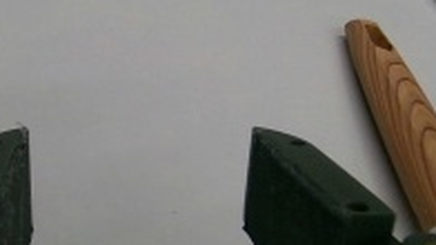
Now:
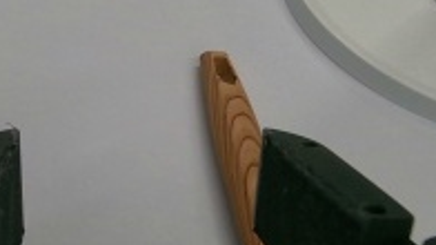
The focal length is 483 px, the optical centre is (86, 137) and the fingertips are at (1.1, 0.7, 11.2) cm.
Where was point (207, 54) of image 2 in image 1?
[356, 22]
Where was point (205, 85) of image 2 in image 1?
[356, 51]
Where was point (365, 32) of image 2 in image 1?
out of view
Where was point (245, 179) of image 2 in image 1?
[420, 142]
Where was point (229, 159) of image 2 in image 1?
[397, 121]
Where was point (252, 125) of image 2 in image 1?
[419, 91]
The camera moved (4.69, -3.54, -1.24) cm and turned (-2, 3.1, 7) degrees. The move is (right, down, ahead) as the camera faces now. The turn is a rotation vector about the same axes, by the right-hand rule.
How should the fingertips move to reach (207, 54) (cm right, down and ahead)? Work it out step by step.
Same point in image 1: (356, 22)
Lens distortion: small
Corrected for the turn = (356, 22) rotated by (2, -3.1, -7) degrees = (309, -23)
Disparity in x = 309 − 207 = 102 px
Pixels from centre = 309 − 86 = 223 px
Depth = (focal length × move right − pixels from centre × move ahead) / disparity = (483 × 4.69 − 223 × (-1.24)) / 102 = (2265.27 − (-276.52)) / 102 = 2541.79 / 102 = 24.9 cm
Right of the camera = (x − centre x) × depth / focal length = (207 − 86) × 24.9 / 483 = 6.2 cm
Down from the camera = (y − centre y) × depth / focal length = (54 − 137) × 24.9 / 483 = -4.3 cm
From the fingertips = (right, down, depth) − fingertips = (6.2, -4.3, 24.9) − (1.1, 0.7, 11.2) = (5.1, -5.0, 13.7) cm
Is that point where the fingertips would close? no
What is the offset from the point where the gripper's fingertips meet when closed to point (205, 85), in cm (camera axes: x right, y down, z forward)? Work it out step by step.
Same point in image 1: (356, 51)
Lens distortion: small
Corrected for the turn = (356, 51) rotated by (2, -3.1, -7) degrees = (312, 6)
Disparity in x = 312 − 205 = 107 px
Pixels from centre = 312 − 86 = 226 px
Depth = (focal length × move right − pixels from centre × move ahead) / disparity = (483 × 4.69 − 226 × (-1.24)) / 107 = (2265.27 − (-280.24)) / 107 = 2545.51 / 107 = 23.8 cm
Right of the camera = (x − centre x) × depth / focal length = (205 − 86) × 23.8 / 483 = 5.9 cm
Down from the camera = (y − centre y) × depth / focal length = (85 − 137) × 23.8 / 483 = -2.6 cm
From the fingertips = (right, down, depth) − fingertips = (5.9, -2.6, 23.8) − (1.1, 0.7, 11.2) = (4.8, -3.3, 12.6) cm
Is that point where the fingertips would close? no
